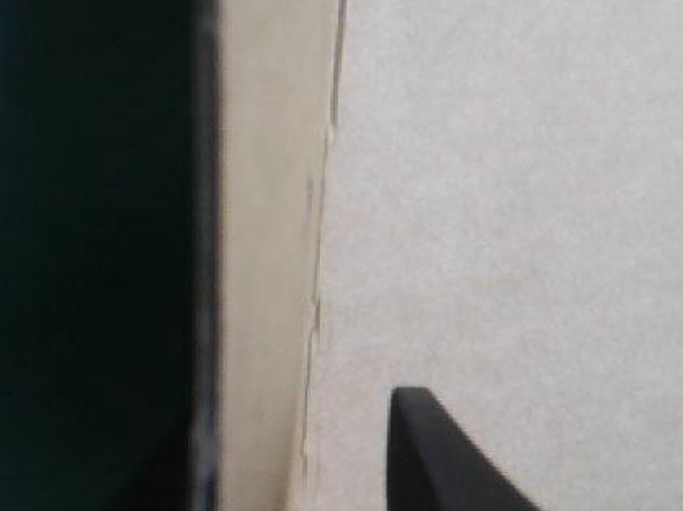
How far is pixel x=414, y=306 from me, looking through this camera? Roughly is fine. I'd estimate 0.18 m.
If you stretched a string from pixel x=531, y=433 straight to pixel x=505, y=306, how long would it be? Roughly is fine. About 0.04 m.
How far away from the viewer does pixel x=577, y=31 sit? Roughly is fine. The camera is 0.18 m from pixel x=577, y=31.
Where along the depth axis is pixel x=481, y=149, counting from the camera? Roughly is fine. 0.18 m from the camera.
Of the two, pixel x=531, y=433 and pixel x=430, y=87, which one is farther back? It's pixel x=531, y=433.
